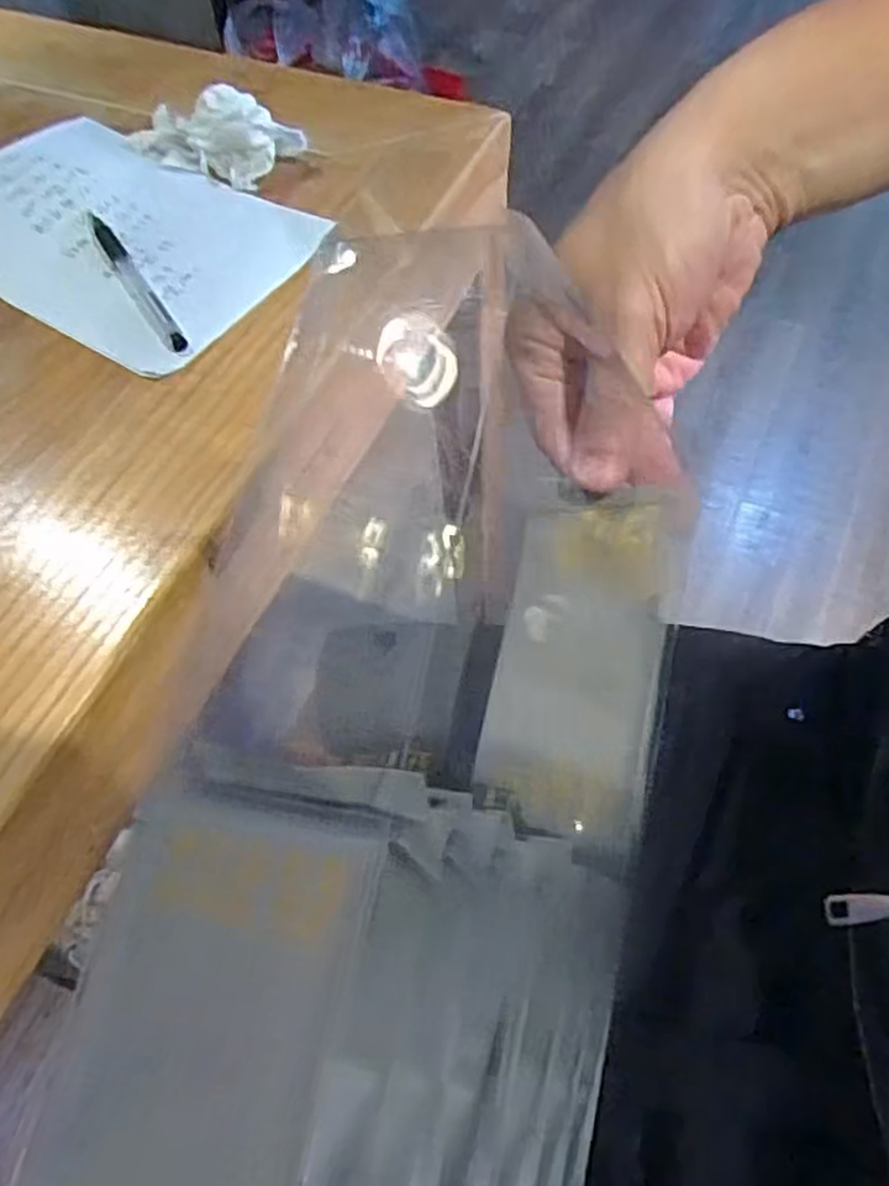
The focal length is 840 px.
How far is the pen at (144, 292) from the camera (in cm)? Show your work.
Edge pixels: (88, 214), (183, 355)
True size across the view ≈ 9.4 cm
Size in pixels = √((183 − 88)² + (355 − 214)²) = 170 px
Depth = focal length × true size ÷ size in pixels = 840 × 9.4 ÷ 170 = 46.4 cm
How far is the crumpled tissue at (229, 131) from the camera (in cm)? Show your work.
Edge pixels: (159, 106), (305, 154)
True size across the view ≈ 9.6 cm
Size in pixels = √((305 − 159)² + (154 − 106)²) = 154 px
Depth = focal length × true size ÷ size in pixels = 840 × 9.6 ÷ 154 = 52.4 cm
